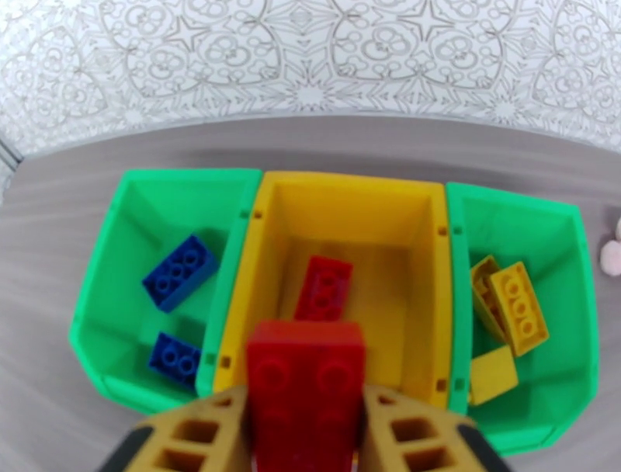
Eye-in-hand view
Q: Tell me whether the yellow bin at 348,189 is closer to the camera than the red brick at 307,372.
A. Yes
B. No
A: B
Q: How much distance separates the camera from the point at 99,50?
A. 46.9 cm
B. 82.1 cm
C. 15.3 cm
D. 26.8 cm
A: D
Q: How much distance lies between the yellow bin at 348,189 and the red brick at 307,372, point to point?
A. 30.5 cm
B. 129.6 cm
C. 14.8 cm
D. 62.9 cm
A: C
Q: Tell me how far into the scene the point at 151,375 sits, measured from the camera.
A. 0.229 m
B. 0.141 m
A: A
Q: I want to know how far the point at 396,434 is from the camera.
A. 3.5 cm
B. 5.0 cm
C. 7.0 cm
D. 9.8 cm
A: C
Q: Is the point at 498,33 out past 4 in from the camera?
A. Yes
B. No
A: A
